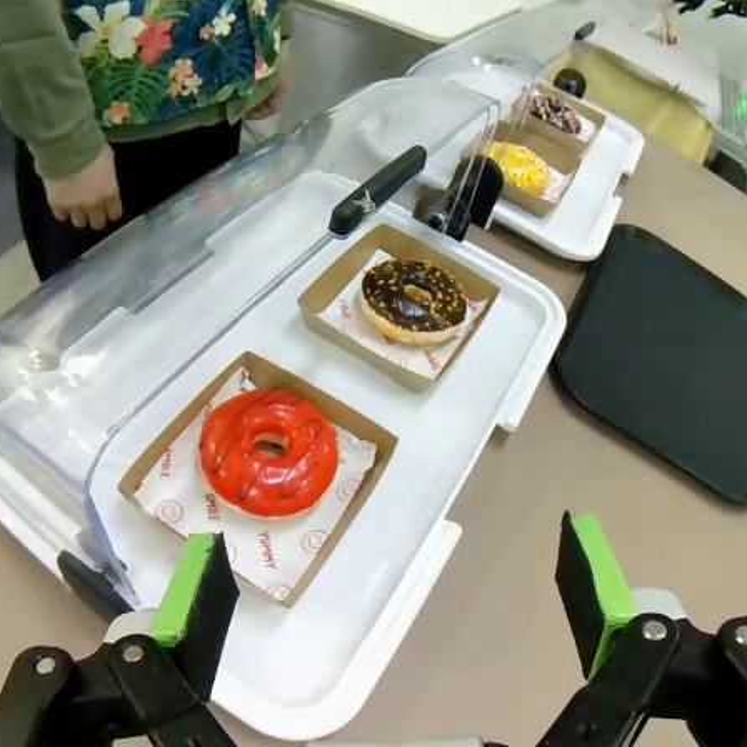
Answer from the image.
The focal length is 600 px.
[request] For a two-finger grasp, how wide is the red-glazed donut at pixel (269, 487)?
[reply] 0.090 m.
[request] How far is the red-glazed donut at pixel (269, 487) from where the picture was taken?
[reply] 0.373 m.
